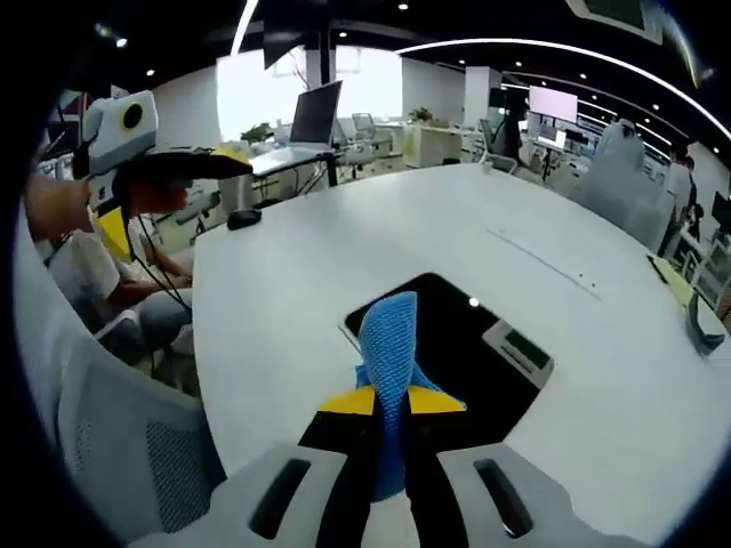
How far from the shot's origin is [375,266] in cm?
38.5

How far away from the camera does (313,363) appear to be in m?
0.250

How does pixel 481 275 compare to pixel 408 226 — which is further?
pixel 408 226

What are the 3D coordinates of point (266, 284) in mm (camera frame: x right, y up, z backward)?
(-180, -9, -355)

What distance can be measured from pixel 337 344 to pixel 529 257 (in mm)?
381

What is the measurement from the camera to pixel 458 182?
2.473 ft

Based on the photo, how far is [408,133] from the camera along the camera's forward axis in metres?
3.528

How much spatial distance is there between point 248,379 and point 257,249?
0.294 metres

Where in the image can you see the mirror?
(468, 343)

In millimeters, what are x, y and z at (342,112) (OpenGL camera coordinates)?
(-710, 3179, -3752)

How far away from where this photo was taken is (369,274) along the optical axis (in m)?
0.369

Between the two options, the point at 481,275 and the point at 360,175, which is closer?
the point at 481,275

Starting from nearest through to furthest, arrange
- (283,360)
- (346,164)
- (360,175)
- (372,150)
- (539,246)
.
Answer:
1. (283,360)
2. (539,246)
3. (346,164)
4. (360,175)
5. (372,150)

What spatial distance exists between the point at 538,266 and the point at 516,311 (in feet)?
0.479

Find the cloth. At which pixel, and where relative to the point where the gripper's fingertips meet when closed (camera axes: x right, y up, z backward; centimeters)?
(388, 343), offset (-0.7, 2.5, 1.7)

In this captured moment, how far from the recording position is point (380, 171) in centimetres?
353.3

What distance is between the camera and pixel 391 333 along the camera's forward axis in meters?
0.113

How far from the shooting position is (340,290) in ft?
1.123

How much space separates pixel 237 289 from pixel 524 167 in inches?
96.57
